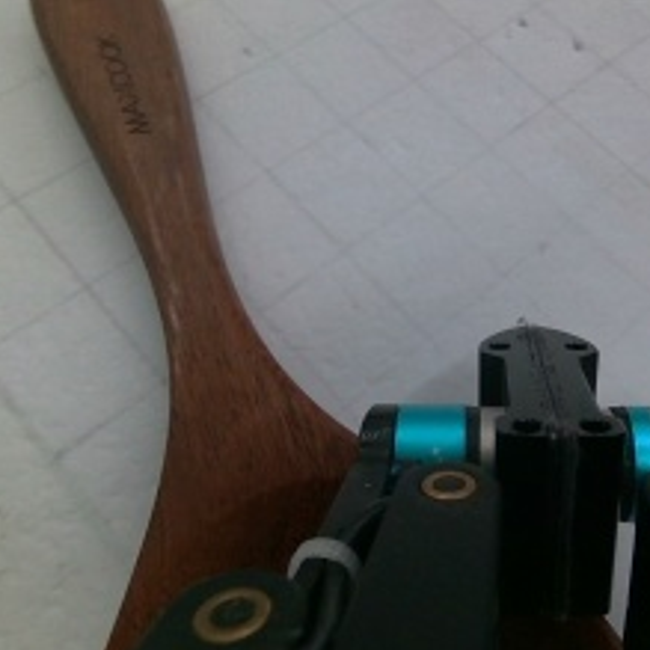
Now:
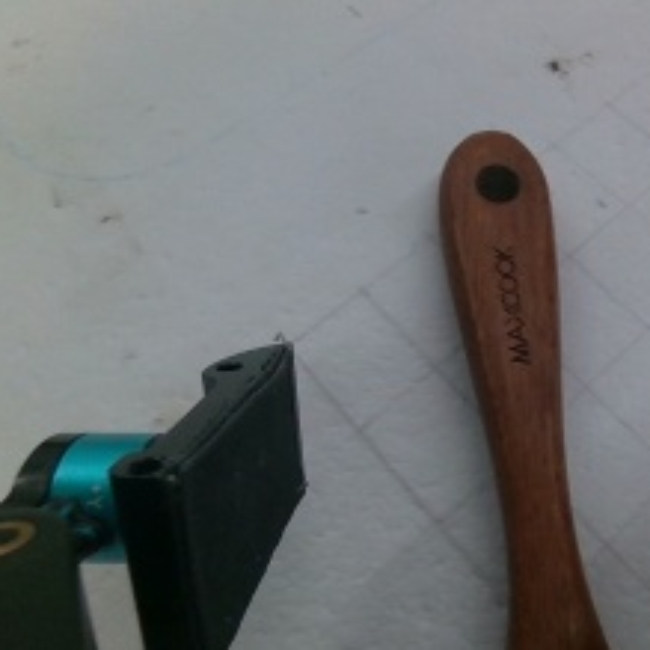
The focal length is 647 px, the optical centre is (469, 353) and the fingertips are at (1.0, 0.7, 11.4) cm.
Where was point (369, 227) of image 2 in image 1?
out of view
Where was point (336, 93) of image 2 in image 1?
out of view
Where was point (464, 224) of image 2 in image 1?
[57, 17]
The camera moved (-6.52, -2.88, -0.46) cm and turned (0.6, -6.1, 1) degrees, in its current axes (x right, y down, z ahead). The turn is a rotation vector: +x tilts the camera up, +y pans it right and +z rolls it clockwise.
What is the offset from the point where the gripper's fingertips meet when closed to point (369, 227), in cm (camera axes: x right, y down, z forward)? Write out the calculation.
Match in image 1: out of view, so can't triangulate
Estimated depth ≈ 14.6 cm
Right of the camera = (x - centre x) × depth / focal length = (369 - 469) × 14.6 / 647 = -2.3 cm
Down from the camera = (y - centre y) × depth / focal length = (227 - 353) × 14.6 / 647 = -2.8 cm
Offset = (right, down, depth) - fingertips = (-2.3, -2.8, 14.6) - (1.0, 0.7, 11.4) = (-3.3, -3.5, 3.2) cm
Would the fingertips close on that exact spot? no
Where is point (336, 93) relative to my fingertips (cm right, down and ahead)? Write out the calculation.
Match in image 1: out of view, so can't triangulate
Estimated depth ≈ 16.2 cm
Right of the camera = (x - centre x) × depth / focal length = (336 - 469) × 16.2 / 647 = -3.3 cm
Down from the camera = (y - centre y) × depth / focal length = (93 - 353) × 16.2 / 647 = -6.5 cm
Offset = (right, down, depth) - fingertips = (-3.3, -6.5, 16.2) - (1.0, 0.7, 11.4) = (-4.3, -7.2, 4.8) cm
Would the fingertips close on that exact spot? no
